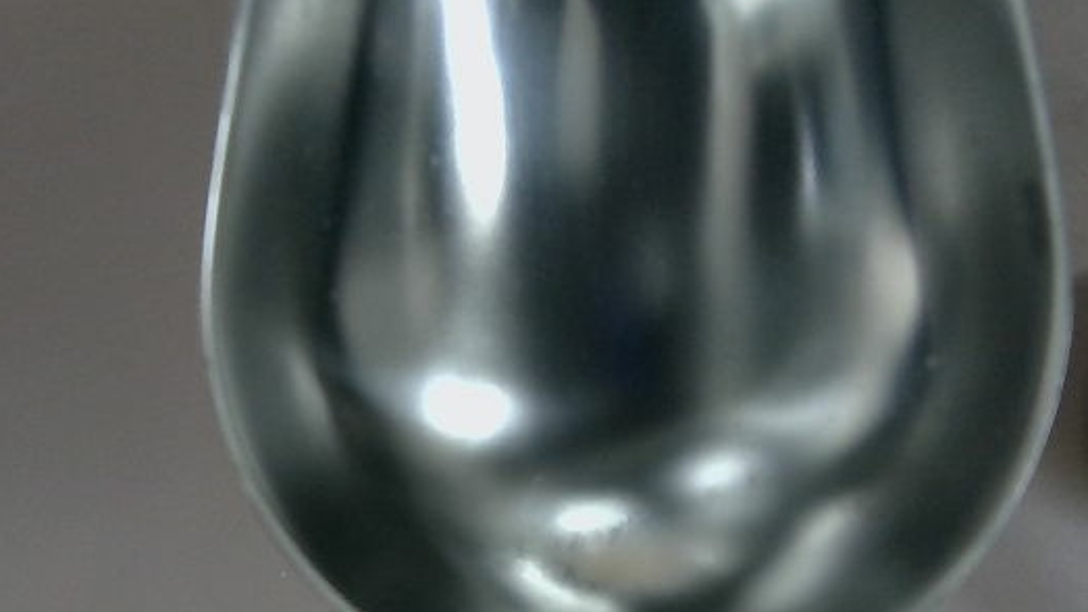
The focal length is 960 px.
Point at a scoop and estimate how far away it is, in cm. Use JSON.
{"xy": [637, 279], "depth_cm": 14.9}
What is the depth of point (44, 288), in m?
0.294
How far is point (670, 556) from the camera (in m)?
0.123
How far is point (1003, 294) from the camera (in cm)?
13.1
